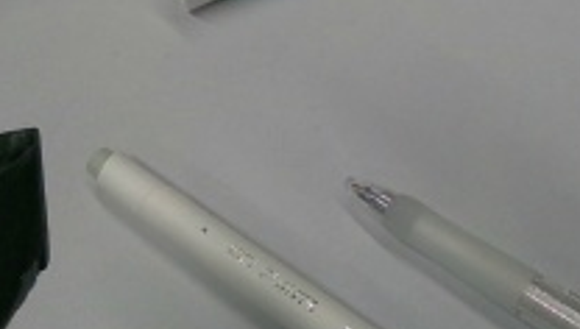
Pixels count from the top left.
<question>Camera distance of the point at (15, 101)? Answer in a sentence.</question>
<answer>The depth is 22.8 cm.</answer>
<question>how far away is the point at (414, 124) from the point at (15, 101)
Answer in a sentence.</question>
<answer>I'd say 15.0 cm.</answer>
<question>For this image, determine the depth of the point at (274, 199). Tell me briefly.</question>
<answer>Depth: 18.0 cm.</answer>
